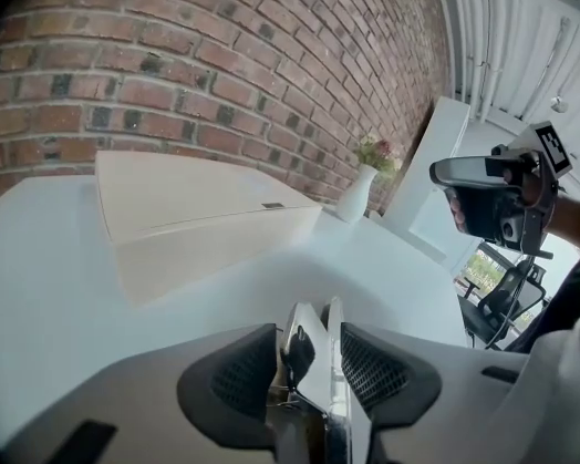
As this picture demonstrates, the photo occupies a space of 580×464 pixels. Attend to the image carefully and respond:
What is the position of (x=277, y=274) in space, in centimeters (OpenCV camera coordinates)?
(-1.7, 5.3, 20.8)

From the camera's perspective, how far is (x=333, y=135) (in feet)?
1.993

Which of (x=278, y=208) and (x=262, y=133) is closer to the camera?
(x=278, y=208)

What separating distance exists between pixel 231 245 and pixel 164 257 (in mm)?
68

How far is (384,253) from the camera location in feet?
1.421

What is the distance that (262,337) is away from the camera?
89 mm

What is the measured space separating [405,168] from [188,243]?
5.800ft

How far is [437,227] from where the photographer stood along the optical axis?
1.009m

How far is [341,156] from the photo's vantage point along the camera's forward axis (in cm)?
70.5

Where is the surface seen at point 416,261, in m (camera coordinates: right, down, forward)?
(0.446, 0.102, 0.488)

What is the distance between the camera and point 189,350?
6.6 cm

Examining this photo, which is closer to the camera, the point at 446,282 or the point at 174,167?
the point at 174,167

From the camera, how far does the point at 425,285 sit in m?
0.334

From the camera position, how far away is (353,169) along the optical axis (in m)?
0.821

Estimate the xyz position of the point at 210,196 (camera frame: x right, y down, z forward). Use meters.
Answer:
(-0.087, -0.039, 0.177)

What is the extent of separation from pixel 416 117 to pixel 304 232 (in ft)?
4.780

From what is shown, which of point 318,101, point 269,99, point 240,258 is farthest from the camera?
point 318,101

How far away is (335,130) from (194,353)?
29.19 inches

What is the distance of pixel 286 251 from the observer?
0.857 feet

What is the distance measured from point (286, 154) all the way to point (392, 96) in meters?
0.749

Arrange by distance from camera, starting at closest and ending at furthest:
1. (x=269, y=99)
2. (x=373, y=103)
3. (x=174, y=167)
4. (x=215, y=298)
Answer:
(x=215, y=298) < (x=174, y=167) < (x=269, y=99) < (x=373, y=103)

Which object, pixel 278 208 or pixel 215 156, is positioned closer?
pixel 278 208

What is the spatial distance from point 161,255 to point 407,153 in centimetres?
168.9
